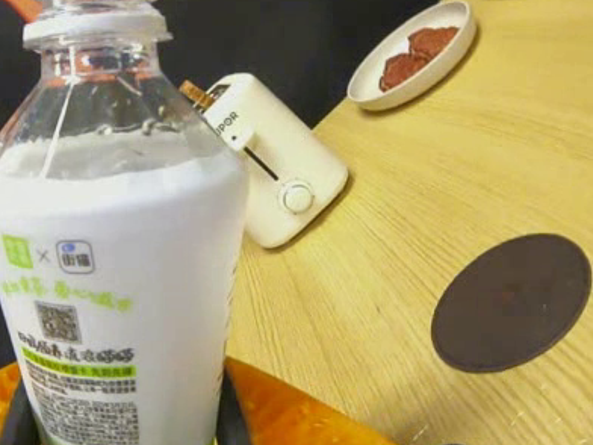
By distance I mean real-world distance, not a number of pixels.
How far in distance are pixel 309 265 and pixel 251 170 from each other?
0.103 meters

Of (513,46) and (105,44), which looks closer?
(105,44)

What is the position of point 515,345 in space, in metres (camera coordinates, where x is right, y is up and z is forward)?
(0.105, -0.066, 0.207)

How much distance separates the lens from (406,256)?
32.3 cm

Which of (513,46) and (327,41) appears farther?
(327,41)

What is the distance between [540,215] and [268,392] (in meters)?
0.204

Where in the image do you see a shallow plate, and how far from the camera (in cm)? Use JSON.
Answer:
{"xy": [412, 56], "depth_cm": 56.4}

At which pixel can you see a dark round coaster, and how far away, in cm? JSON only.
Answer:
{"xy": [512, 301], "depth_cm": 22.9}

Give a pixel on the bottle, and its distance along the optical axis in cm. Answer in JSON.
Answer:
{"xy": [115, 301], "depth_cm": 8.5}

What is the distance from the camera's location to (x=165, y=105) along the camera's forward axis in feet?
0.298

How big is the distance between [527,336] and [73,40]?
22.1 centimetres

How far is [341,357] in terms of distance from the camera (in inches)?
11.16

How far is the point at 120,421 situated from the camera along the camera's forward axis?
0.324 feet

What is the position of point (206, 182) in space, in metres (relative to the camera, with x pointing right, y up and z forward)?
(-0.016, 0.008, 0.087)

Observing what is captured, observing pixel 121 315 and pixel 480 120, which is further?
pixel 480 120

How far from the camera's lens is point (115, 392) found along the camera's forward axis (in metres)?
0.095

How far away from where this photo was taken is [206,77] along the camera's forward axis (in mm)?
685

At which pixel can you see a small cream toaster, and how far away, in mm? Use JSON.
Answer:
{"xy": [274, 158], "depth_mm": 412}

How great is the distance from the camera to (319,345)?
0.306m

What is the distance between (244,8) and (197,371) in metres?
0.681

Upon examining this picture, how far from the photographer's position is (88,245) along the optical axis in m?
0.078
